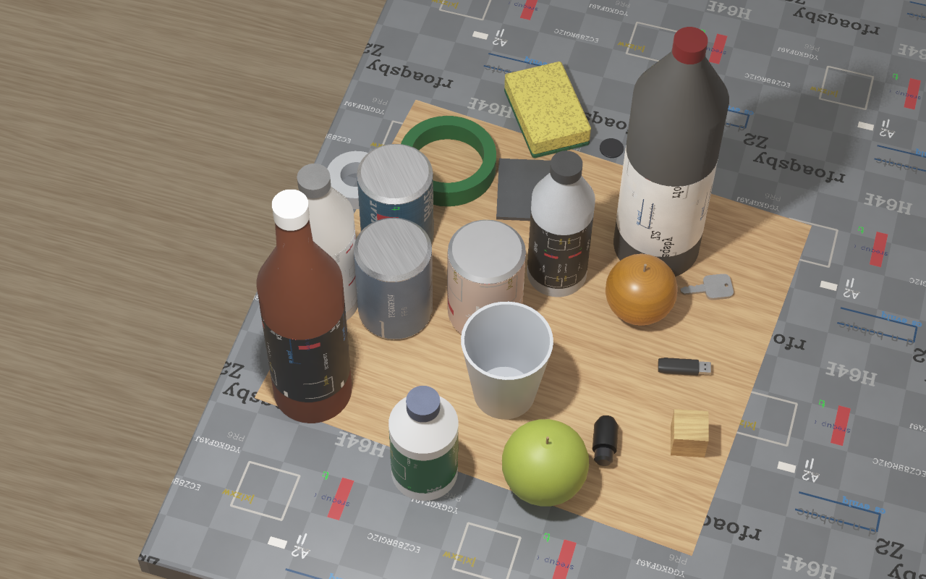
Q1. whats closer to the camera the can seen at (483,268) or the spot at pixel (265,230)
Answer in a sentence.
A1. The nearer one is the can seen at (483,268).

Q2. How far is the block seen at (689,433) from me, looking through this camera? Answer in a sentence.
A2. Its depth is about 1.67 metres.

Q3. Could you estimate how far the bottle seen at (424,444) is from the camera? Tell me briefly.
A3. Maybe 1.59 metres.

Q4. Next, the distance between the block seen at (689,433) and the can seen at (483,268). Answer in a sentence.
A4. I'd say 0.25 metres.

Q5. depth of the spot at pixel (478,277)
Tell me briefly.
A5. 1.68 metres from the camera.

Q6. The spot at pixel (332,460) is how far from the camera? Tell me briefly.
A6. Roughly 1.69 metres from the viewpoint.

